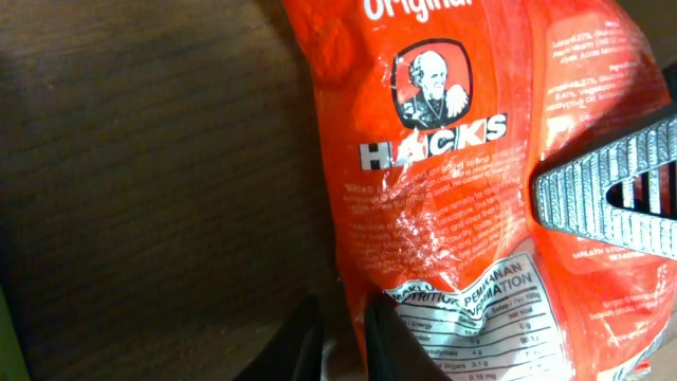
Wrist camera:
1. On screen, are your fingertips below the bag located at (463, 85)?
Yes.
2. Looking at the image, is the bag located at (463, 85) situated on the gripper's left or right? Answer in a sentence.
To grasp the bag located at (463, 85), the jaws have to slide right.
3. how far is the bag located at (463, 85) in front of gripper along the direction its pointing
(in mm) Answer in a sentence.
To be level with the bag located at (463, 85), the gripper must still advance 13mm.
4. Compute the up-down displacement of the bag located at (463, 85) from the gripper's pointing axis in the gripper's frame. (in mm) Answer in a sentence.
The vertical component of the bag located at (463, 85)'s offset from the gripper axis, in the wrist image, is 59mm up.
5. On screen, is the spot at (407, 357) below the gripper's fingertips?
Yes.
